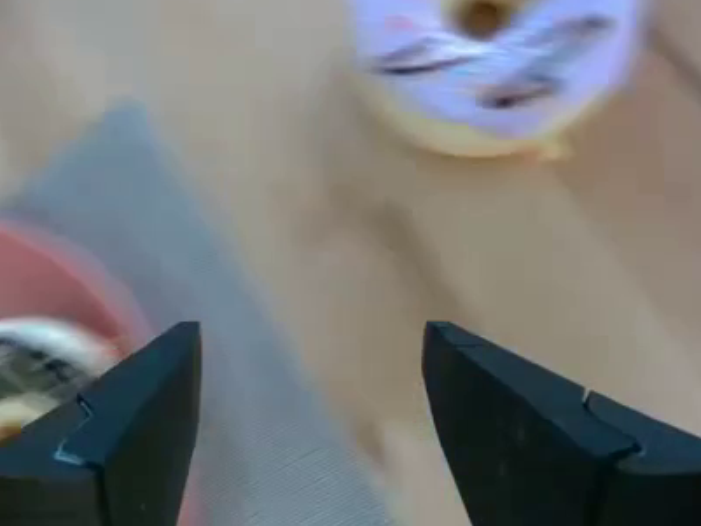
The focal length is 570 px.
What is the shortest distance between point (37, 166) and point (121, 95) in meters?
0.05

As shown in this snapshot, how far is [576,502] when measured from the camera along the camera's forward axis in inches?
2.70

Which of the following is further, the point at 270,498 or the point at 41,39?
the point at 41,39

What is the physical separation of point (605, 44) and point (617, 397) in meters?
0.10

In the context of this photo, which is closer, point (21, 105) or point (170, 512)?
point (170, 512)

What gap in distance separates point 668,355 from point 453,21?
0.382 feet

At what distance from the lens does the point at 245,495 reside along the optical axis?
0.644 feet

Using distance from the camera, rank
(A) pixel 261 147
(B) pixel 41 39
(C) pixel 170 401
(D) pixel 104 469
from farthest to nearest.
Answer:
(B) pixel 41 39, (A) pixel 261 147, (C) pixel 170 401, (D) pixel 104 469

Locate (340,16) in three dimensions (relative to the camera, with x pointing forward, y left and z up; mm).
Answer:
(207, 4, 90)

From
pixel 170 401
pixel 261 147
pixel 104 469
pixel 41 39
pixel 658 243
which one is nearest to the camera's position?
pixel 104 469

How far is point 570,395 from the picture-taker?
8.0cm

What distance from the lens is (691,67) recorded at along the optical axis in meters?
0.18

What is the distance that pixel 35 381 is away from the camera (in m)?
0.16

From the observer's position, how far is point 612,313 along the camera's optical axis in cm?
18.2

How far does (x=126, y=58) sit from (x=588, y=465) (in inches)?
8.80

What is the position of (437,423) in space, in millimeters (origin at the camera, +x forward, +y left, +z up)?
(103, -15, -28)

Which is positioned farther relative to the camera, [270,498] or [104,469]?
[270,498]

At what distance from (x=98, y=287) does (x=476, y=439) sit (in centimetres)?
15.1

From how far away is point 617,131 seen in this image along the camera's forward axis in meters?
0.19

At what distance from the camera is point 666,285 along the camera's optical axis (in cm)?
18.0

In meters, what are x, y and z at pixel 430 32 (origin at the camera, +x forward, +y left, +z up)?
(0.171, -0.023, 0.068)

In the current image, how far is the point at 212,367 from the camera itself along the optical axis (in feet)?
0.67

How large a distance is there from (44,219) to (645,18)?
0.23 m
